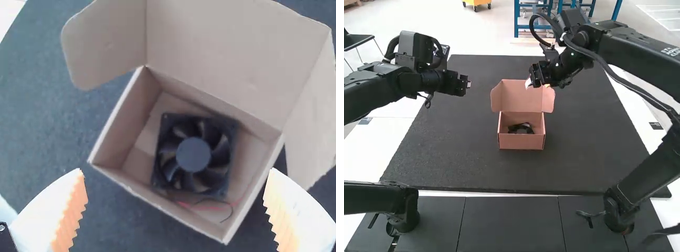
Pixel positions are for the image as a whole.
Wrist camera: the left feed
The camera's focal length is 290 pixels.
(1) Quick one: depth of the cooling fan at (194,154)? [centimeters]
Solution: 34.0
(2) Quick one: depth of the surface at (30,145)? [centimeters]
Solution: 43.0
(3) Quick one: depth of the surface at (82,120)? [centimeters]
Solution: 41.6
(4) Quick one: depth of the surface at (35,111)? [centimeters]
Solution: 44.0
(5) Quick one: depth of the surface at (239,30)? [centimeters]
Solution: 21.7
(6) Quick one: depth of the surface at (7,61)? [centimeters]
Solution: 48.4
